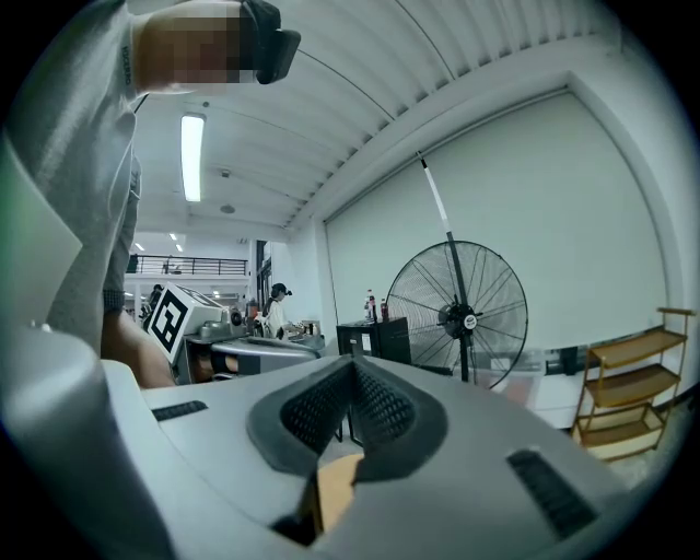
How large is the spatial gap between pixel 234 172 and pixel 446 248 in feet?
7.49

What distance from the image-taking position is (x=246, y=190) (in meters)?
1.92

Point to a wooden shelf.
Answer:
(629, 395)

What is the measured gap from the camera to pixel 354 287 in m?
2.09

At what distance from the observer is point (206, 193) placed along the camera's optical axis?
1.69 metres

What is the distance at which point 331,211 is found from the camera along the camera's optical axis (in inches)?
91.97

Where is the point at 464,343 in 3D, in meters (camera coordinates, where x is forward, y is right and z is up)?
(0.693, 0.577, -0.344)

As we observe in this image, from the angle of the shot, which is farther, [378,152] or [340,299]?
[340,299]

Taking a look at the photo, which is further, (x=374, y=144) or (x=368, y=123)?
(x=374, y=144)

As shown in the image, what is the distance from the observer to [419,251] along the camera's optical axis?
1.45 metres

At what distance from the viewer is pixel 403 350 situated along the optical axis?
42.00 inches

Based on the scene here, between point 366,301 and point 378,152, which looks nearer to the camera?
point 366,301

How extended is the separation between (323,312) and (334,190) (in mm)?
1650

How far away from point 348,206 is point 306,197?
0.71m

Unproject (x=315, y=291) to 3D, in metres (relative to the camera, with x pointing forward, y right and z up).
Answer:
(2.399, -0.488, -0.240)

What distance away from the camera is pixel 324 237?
253.5cm

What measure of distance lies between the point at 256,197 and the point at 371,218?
1.70 m

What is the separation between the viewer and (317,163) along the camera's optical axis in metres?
1.73
